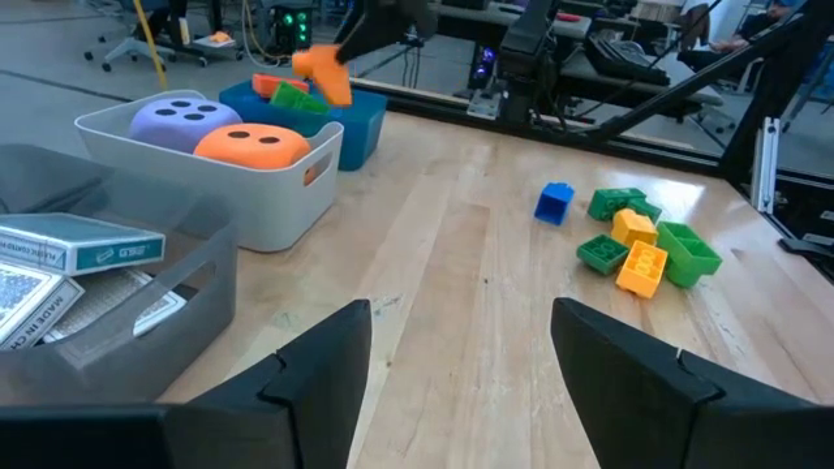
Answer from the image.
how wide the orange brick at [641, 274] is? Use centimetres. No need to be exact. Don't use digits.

three centimetres

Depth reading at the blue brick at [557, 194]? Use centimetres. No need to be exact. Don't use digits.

forty-eight centimetres

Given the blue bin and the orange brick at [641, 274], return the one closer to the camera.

the orange brick

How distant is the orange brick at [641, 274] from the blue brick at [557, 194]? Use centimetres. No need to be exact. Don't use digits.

thirteen centimetres

